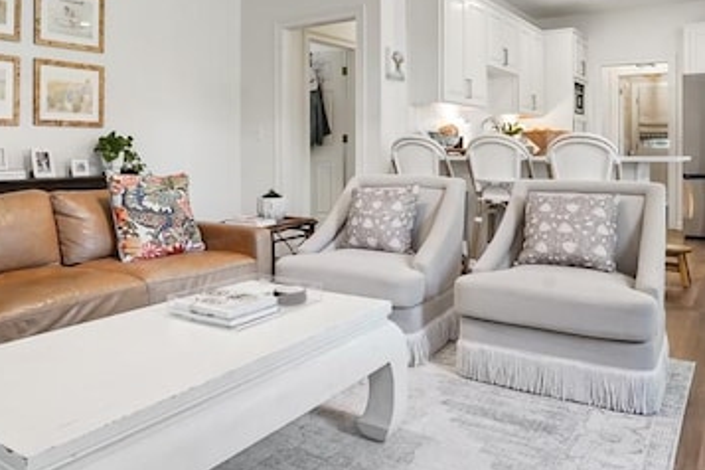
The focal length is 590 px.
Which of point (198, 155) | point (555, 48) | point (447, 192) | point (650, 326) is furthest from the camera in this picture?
point (555, 48)

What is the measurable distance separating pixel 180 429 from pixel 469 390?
60.0 inches

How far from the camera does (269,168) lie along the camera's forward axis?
512 cm

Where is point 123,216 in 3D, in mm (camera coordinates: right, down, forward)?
(-1222, -110, 3151)

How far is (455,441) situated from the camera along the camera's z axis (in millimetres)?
2163

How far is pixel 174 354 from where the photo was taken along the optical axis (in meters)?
1.62

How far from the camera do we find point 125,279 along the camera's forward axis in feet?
9.16

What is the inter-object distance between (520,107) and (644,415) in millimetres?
4784

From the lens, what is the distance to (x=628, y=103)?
784cm

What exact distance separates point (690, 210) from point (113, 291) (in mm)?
6248

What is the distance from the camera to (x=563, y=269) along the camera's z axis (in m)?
2.76

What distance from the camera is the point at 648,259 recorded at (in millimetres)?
2524

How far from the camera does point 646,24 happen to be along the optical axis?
23.3 ft

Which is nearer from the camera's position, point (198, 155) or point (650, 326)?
point (650, 326)

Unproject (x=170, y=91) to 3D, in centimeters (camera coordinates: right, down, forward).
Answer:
(-147, -117, 468)

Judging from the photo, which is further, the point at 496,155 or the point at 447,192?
the point at 496,155

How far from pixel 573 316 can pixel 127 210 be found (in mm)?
2269

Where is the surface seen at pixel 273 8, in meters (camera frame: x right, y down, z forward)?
(-0.69, -1.98, 4.96)

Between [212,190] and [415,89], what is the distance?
196 cm

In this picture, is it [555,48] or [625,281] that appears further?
[555,48]

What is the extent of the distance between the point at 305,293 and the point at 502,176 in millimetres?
2471

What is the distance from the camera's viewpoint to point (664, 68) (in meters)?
7.31

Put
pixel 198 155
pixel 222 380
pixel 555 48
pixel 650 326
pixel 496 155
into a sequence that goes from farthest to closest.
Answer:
1. pixel 555 48
2. pixel 198 155
3. pixel 496 155
4. pixel 650 326
5. pixel 222 380
